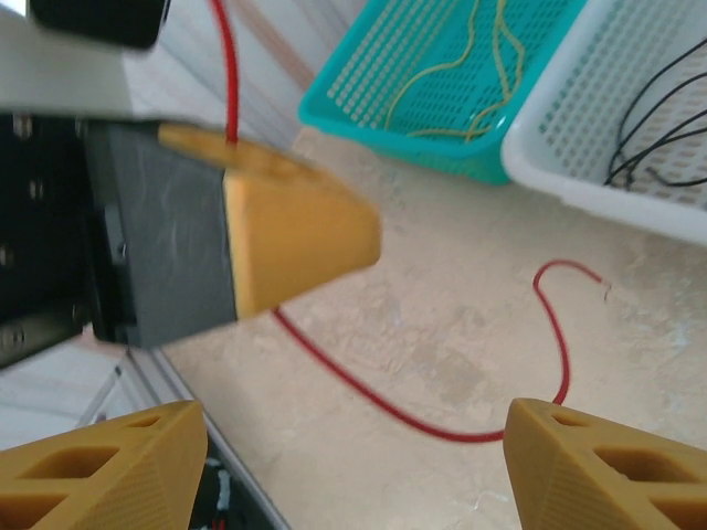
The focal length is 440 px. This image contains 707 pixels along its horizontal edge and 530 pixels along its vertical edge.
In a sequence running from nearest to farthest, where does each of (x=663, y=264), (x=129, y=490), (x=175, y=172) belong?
(x=129, y=490) < (x=175, y=172) < (x=663, y=264)

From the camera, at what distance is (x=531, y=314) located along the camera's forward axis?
0.357 metres

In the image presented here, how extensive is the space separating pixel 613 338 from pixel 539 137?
157 mm

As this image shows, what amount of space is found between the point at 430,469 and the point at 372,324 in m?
0.145

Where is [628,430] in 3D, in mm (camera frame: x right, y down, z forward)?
(48, 29, 75)

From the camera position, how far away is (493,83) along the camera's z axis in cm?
48.1

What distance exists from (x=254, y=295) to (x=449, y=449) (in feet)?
0.988

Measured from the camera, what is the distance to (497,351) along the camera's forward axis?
14.15 inches

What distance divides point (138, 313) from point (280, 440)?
0.369 metres

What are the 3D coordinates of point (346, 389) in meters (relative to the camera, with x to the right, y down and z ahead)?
(-0.004, 0.124, 0.426)

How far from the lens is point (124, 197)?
10.8cm

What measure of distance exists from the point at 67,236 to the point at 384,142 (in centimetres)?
30.9

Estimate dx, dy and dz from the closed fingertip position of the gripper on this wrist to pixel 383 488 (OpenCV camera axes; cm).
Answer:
(2.7, 15.6, 27.0)

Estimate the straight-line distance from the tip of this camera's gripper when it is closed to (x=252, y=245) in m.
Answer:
0.045

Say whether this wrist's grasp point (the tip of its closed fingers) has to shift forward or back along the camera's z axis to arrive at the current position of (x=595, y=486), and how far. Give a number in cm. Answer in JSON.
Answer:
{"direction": "back", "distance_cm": 3.4}

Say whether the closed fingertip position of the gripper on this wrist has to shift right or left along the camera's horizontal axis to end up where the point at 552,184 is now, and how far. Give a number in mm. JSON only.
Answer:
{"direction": "right", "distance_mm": 129}

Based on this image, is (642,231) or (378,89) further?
(378,89)

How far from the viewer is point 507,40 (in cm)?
49.5

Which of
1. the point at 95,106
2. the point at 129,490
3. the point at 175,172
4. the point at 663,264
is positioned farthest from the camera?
the point at 663,264

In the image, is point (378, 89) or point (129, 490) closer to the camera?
point (129, 490)

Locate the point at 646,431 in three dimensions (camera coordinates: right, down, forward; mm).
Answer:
(194, 111, 283)

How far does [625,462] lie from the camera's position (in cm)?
7.2

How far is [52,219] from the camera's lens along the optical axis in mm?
110

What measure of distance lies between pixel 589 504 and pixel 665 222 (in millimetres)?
228

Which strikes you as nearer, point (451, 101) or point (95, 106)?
point (95, 106)

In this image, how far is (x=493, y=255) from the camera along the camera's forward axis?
0.398m

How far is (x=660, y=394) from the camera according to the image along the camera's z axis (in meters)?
0.287
